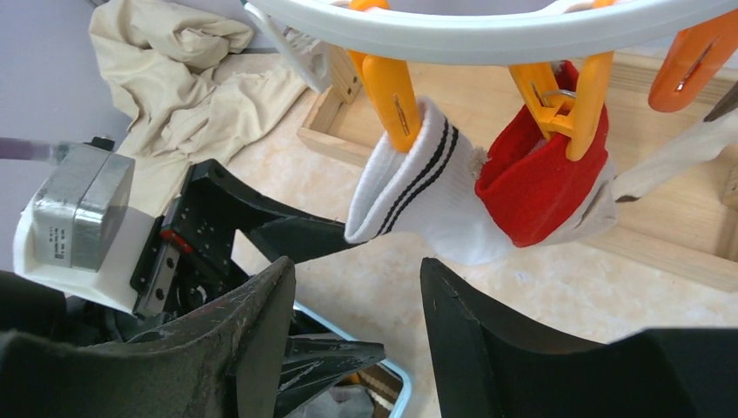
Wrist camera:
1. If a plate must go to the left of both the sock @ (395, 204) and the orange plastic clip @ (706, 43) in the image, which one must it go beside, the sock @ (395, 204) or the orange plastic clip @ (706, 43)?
the sock
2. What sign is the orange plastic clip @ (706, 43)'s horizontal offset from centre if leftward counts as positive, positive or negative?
negative
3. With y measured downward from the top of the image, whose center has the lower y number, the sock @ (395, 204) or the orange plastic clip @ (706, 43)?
the orange plastic clip
